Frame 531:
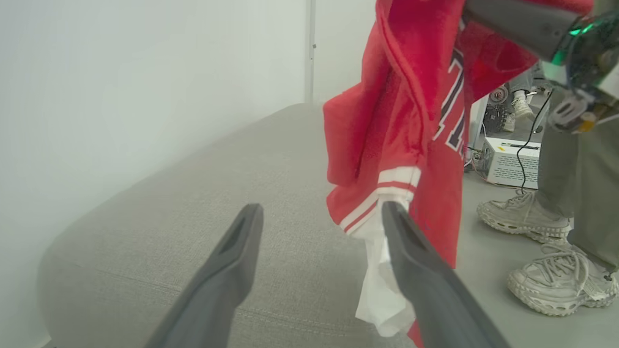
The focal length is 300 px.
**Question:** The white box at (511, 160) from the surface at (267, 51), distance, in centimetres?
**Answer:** Just about 112.6 centimetres.

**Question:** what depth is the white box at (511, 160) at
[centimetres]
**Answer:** Maybe 120.5 centimetres.

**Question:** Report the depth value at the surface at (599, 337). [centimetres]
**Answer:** The surface at (599, 337) sits about 58.5 centimetres away.

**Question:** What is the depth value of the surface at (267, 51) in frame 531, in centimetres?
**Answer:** Close to 126.7 centimetres.

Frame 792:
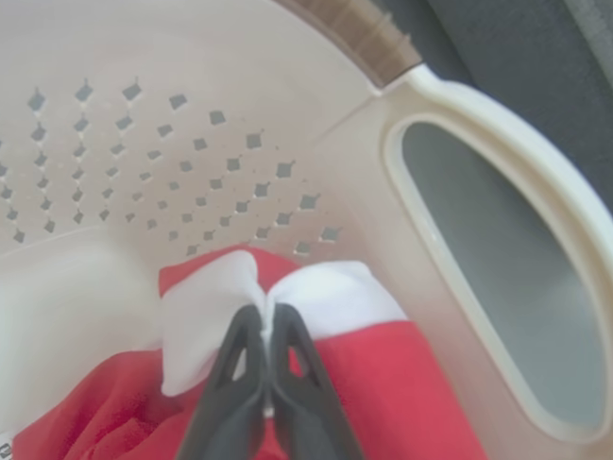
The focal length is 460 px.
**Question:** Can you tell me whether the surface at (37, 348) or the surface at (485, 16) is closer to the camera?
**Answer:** That would be the surface at (37, 348).

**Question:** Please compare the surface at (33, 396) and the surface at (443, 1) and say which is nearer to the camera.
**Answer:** The surface at (33, 396), it seems.

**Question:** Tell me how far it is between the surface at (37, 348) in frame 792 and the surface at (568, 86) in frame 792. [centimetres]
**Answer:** Around 27.6 centimetres.

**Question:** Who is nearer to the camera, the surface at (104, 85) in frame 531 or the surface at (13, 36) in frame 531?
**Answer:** The surface at (13, 36) in frame 531 sits closer.

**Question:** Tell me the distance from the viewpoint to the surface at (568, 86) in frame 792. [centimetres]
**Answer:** I'd estimate 22.5 centimetres.

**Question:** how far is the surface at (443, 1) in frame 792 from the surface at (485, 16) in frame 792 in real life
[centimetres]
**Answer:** Approximately 2.3 centimetres.

